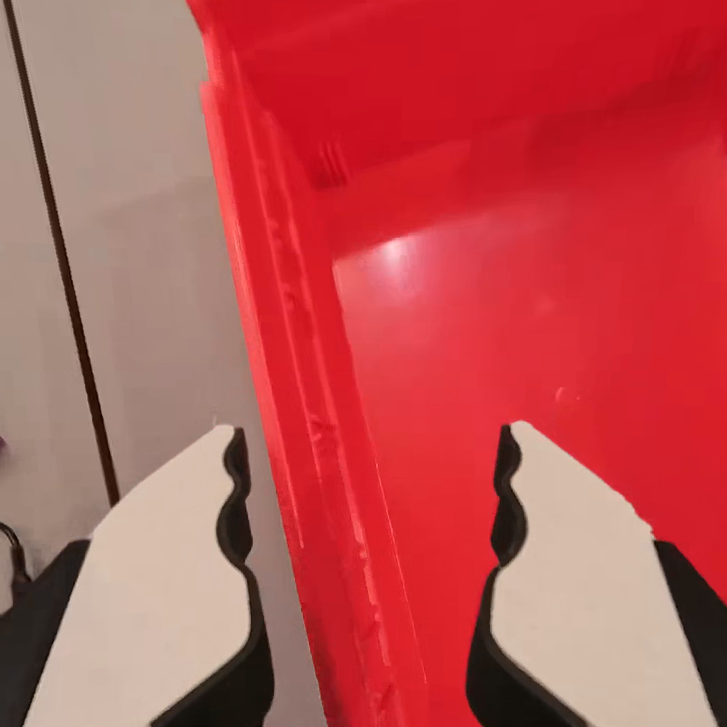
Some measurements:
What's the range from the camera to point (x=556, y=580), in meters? 0.075 m
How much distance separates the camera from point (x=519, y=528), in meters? 0.088 m
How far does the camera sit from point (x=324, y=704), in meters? 0.133 m
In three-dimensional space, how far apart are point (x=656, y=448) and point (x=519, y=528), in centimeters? 17.4 cm
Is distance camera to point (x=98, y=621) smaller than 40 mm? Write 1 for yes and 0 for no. 0
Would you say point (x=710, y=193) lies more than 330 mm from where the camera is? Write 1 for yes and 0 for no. 0
